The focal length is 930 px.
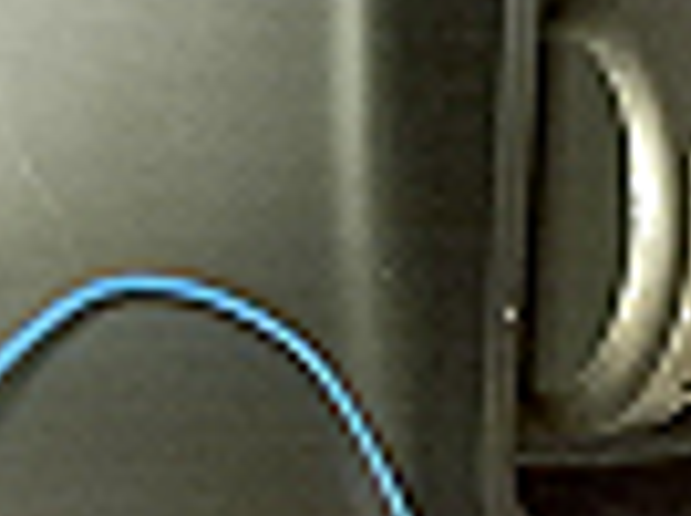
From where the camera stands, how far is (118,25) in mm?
259

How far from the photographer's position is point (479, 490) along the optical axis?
0.25m

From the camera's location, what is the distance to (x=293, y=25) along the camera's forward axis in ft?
0.89

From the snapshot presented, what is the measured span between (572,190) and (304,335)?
0.279ft

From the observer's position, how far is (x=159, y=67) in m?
0.26

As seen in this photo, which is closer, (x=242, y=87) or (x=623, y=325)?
(x=623, y=325)

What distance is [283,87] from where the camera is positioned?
10.55 inches

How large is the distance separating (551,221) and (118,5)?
125mm

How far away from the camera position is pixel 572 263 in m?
0.24

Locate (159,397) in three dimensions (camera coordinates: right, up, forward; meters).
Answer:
(-0.047, -0.037, 0.252)

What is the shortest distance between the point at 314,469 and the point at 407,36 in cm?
12.5

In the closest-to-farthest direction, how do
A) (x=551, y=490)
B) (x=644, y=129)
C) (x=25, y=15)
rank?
1. (x=644, y=129)
2. (x=25, y=15)
3. (x=551, y=490)

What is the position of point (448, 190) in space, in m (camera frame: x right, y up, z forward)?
(0.029, 0.018, 0.257)

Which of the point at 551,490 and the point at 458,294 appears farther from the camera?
the point at 551,490

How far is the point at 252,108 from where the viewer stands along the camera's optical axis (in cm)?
26.6

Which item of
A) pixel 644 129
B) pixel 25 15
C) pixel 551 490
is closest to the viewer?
pixel 644 129

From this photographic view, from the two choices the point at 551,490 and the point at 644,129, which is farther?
the point at 551,490

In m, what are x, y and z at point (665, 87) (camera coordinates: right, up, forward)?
(0.076, 0.041, 0.215)

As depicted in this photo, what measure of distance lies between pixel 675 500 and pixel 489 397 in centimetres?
10.4

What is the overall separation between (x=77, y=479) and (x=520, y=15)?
16.3 centimetres

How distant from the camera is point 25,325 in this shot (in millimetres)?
247

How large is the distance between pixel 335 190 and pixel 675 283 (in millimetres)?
102

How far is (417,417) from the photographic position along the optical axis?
0.27 m
